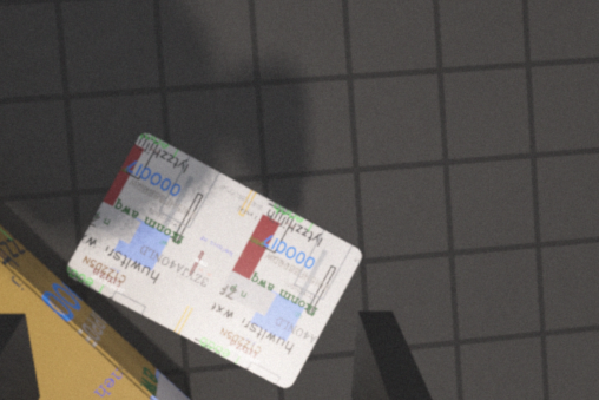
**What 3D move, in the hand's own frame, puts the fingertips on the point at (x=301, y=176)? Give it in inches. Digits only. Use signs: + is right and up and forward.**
[1.2, 0.4, 3.0]

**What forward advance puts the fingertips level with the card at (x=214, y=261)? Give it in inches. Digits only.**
2.5

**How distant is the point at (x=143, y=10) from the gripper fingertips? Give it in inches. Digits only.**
4.4

